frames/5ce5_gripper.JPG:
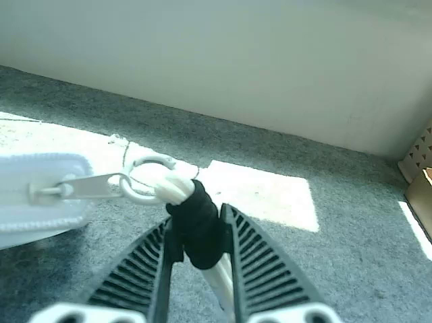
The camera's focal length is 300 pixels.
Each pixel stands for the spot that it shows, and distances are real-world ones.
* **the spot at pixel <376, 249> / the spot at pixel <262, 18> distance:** 32 centimetres.
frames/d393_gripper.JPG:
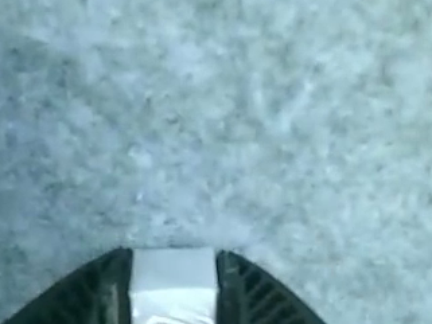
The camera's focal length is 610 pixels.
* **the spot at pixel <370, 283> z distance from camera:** 12 centimetres.
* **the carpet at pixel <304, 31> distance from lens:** 10 centimetres.
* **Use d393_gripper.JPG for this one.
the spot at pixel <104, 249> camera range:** 12 centimetres.
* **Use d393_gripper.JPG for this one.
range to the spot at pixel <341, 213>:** 12 centimetres.
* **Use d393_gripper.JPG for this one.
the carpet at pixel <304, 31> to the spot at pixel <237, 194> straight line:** 3 centimetres.
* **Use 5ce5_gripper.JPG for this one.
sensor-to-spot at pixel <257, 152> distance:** 45 centimetres.
